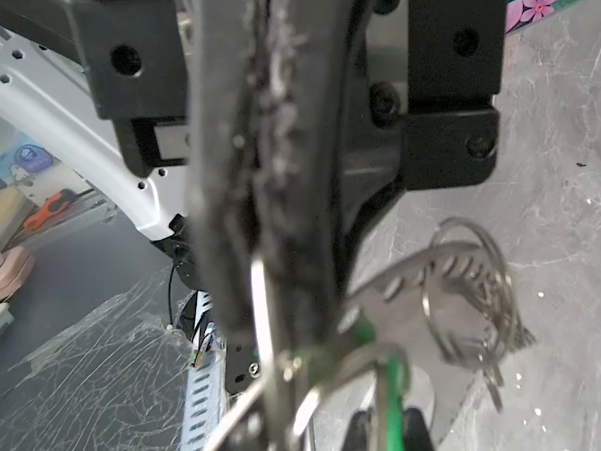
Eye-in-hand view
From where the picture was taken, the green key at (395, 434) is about 83 millimetres away.
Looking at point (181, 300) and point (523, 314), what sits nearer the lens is point (523, 314).
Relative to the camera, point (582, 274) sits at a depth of 367 millimetres.
